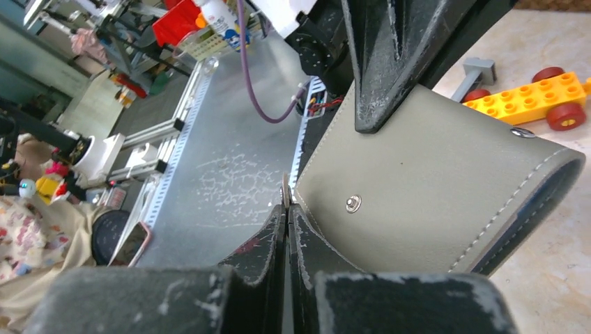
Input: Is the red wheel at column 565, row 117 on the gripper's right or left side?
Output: right
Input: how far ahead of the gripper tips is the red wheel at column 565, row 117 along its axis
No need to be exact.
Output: 13 centimetres
